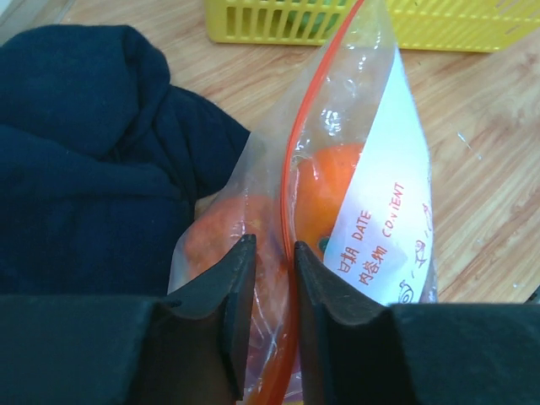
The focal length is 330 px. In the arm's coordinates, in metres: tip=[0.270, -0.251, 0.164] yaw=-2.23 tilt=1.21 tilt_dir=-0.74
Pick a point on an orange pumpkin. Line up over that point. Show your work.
Orange pumpkin: pixel (321, 179)
Where the gripper would land: (273, 246)
Gap right in the image ≈ 0.018 m
Gap up in the image ≈ 0.027 m
Image right, in the arm's axes = (cos(yaw), sin(yaw)) = (cos(-2.23), sin(-2.23)) = (-0.612, -0.790)
Image up, in the arm's axes = (-sin(yaw), cos(yaw)) = (0.790, -0.612)
Move = gap right * image right + gap up * image up = 0.018 * (-0.612, -0.790) + 0.027 * (0.790, -0.612) = (0.010, -0.031) m
Goal = tip + move = (0.270, -0.251) + (0.010, -0.031) = (0.280, -0.282) m
Length of the move = sqrt(0.010^2 + (-0.031)^2) = 0.033 m
Lined up before moving (within 0.02 m)? 0.033 >= 0.02, so no
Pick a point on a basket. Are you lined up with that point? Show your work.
Basket: pixel (473, 25)
Where the gripper would land: (273, 246)
Gap right in the image ≈ 0.233 m
Gap up in the image ≈ 0.274 m
Image right, in the arm's axes = (cos(yaw), sin(yaw)) = (cos(-2.23), sin(-2.23)) = (-0.612, -0.790)
Image up, in the arm's axes = (-sin(yaw), cos(yaw)) = (0.790, -0.612)
Move = gap right * image right + gap up * image up = 0.233 * (-0.612, -0.790) + 0.274 * (0.790, -0.612) = (0.074, -0.352) m
Goal = tip + move = (0.270, -0.251) + (0.074, -0.352) = (0.344, -0.603) m
Length of the move = sqrt(0.074^2 + (-0.352)^2) = 0.360 m
Lined up (within 0.02 m)? 0.360 >= 0.02, so no
